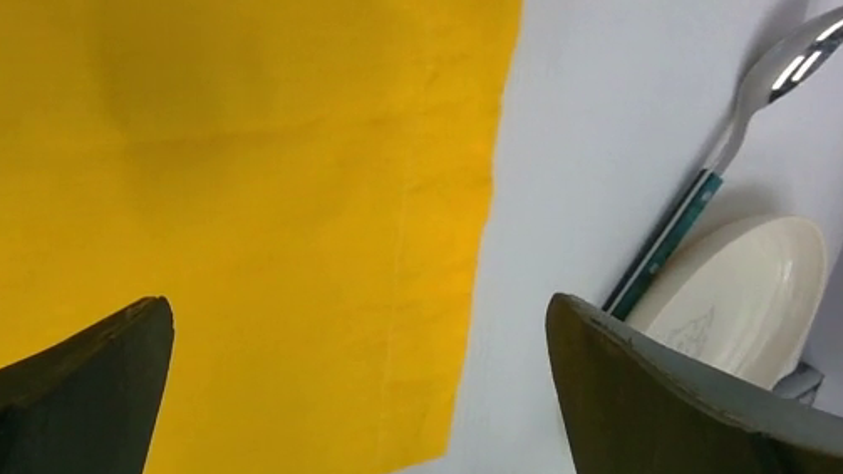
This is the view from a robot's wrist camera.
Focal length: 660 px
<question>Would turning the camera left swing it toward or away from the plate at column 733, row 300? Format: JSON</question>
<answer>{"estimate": "away from"}</answer>
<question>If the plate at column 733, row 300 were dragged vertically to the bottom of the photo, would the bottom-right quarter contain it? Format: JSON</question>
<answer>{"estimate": "yes"}</answer>
